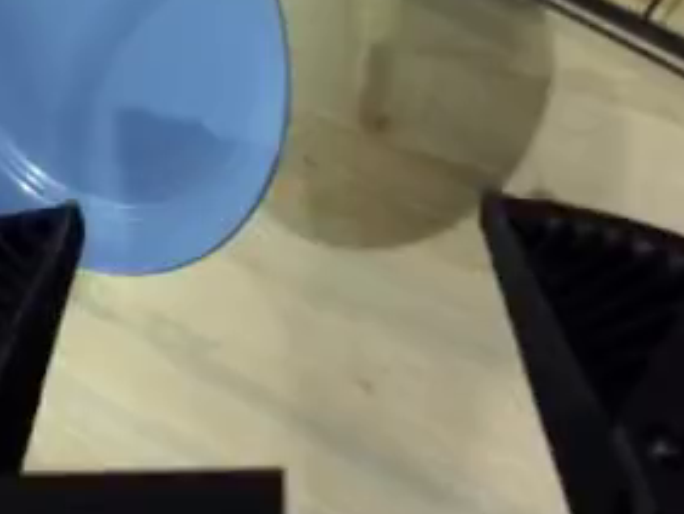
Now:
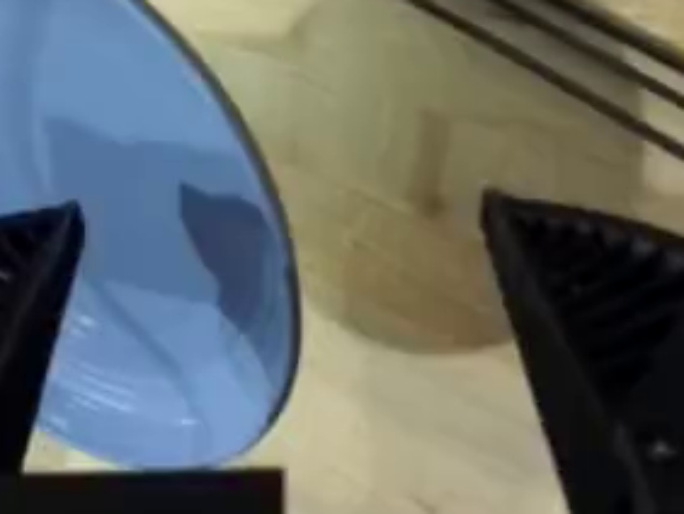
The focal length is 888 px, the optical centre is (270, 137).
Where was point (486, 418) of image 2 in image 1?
[419, 300]
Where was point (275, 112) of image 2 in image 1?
hidden
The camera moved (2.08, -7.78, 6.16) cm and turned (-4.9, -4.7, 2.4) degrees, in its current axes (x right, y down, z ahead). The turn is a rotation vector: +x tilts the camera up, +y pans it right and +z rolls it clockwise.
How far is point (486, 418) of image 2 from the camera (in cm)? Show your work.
Match in image 1: (419, 300)
Lens distortion: small
Without the rotation = (419, 300) rotated by (4.9, 4.7, -2.4) degrees = (498, 217)
Disparity in y = 217 - 418 = -201 px
Pixels from centre = 217 - 137 = 80 px
Depth = (focal length * move down - pixels from centre * move ahead) / disparity = (888 * (-7.78) - 80 * 6.16) / (-201) = (-6908.64 - 492.8) / (-201) = -7401.44 / (-201) = 36.8 cm
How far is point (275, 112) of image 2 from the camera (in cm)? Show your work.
Match in image 1: hidden, so can't triangulate
Depth by eye ~ 42.9 cm
